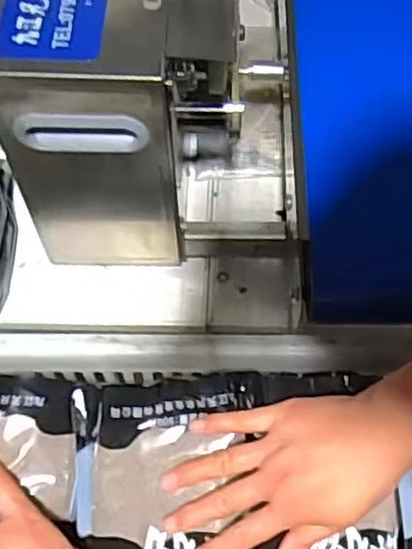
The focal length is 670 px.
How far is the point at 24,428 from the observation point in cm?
49.8

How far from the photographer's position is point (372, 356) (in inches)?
21.75

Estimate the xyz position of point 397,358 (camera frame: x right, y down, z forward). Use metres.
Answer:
(0.162, 0.071, 0.554)

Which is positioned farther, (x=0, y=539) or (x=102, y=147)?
(x=102, y=147)

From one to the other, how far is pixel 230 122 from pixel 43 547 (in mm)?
339

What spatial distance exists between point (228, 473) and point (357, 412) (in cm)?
9.9

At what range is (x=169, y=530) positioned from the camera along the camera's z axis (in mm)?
468

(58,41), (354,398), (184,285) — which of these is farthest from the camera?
(184,285)

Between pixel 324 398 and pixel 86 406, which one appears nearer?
pixel 324 398

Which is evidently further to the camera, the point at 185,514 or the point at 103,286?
the point at 103,286

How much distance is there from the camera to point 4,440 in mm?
500

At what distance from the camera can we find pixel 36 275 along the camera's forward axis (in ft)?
2.332

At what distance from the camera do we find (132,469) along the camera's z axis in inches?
19.00

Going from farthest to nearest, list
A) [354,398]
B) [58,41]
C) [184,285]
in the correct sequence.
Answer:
1. [184,285]
2. [58,41]
3. [354,398]

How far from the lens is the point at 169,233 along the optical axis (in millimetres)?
641

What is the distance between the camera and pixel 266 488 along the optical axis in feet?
1.450

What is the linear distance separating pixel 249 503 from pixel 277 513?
0.022 m

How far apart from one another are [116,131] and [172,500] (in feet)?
0.906

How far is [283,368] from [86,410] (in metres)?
0.163

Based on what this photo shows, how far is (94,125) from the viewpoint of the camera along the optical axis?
0.515 m

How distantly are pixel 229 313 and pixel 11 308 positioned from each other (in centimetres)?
21.3

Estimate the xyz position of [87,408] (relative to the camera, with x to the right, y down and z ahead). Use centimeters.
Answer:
(-8.5, 9.8, 50.5)

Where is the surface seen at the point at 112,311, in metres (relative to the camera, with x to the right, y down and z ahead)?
(-0.092, 0.037, 0.690)
